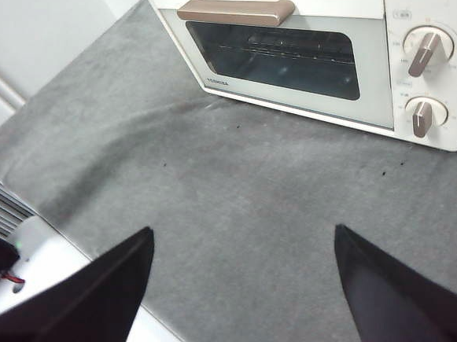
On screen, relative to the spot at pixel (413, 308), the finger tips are higher.
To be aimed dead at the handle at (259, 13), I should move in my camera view up.
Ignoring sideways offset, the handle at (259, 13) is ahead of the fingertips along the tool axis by 24.3 cm.
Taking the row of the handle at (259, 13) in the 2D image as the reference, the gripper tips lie below it.
